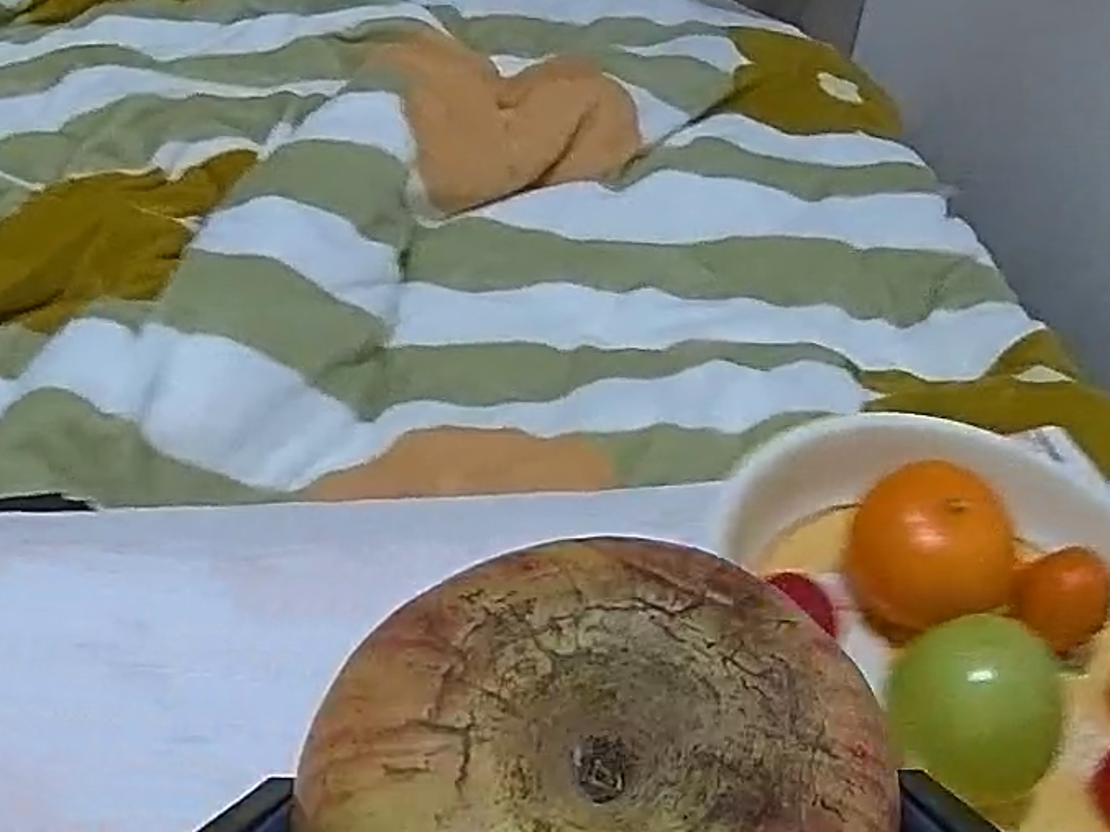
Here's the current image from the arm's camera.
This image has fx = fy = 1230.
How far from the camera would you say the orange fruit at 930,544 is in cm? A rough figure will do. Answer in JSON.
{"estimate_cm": 37}
